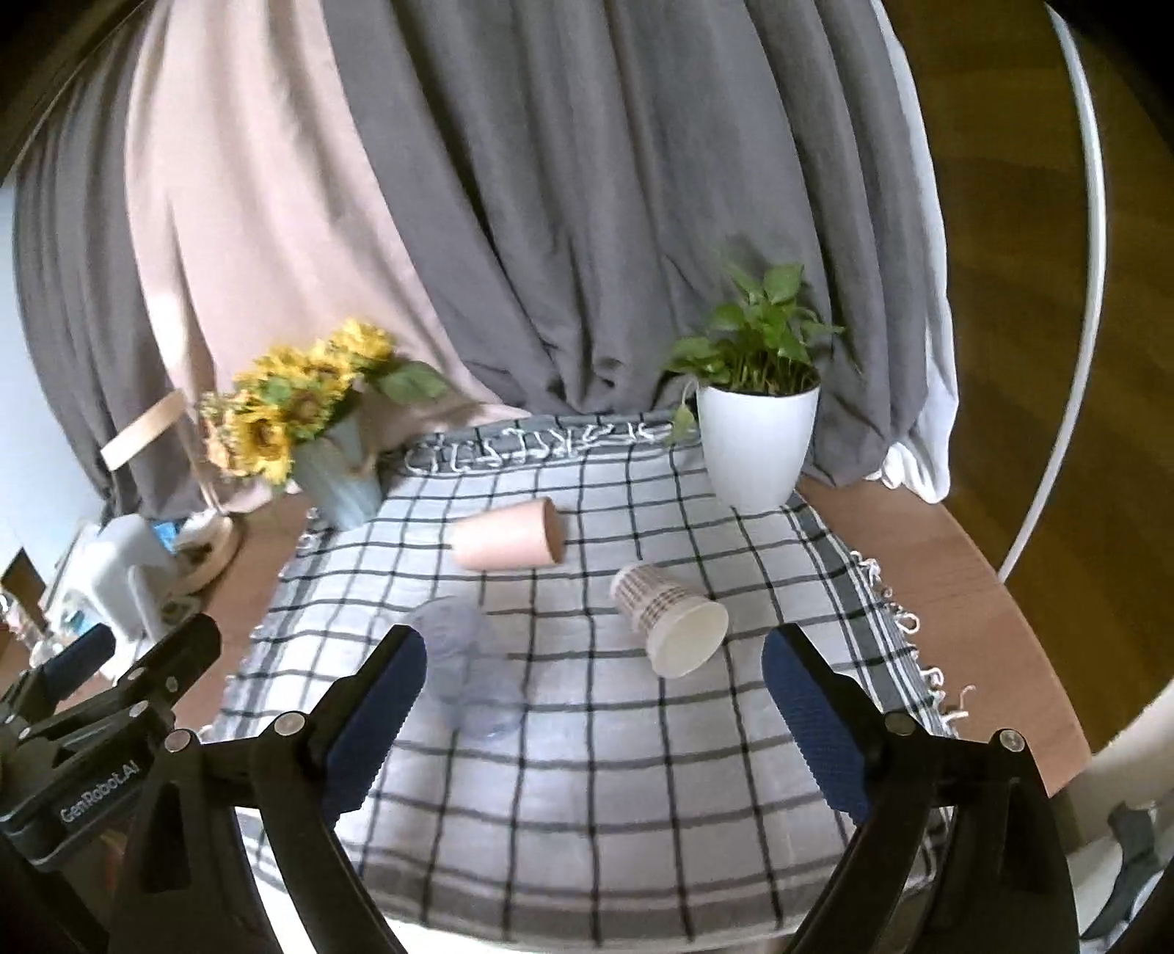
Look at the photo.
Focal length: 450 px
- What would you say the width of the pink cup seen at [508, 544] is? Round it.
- 6 cm
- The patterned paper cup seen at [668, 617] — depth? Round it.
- 33 cm
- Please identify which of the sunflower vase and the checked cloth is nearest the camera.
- the checked cloth
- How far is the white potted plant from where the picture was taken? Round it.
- 43 cm
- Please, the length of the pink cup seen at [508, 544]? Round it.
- 13 cm
